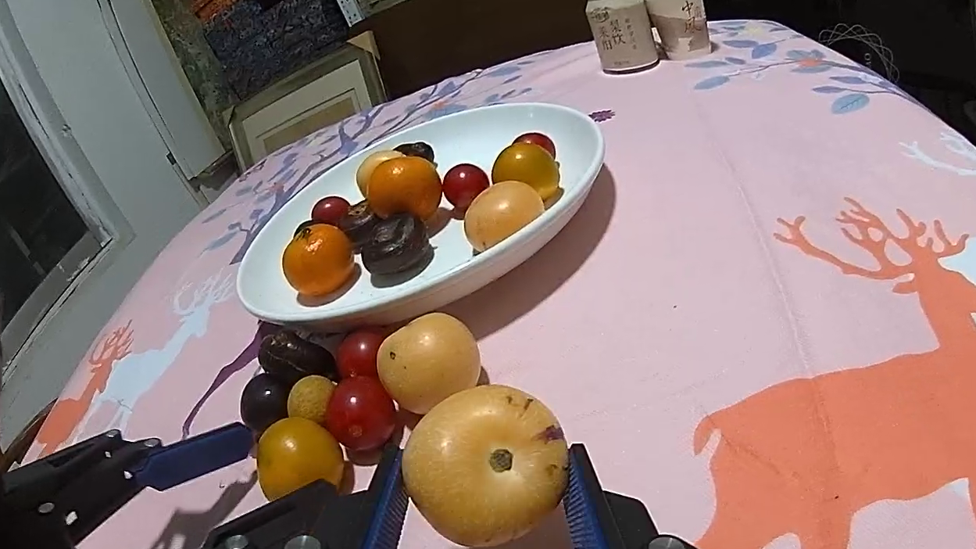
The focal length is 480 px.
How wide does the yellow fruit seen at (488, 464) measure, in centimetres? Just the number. 4.0
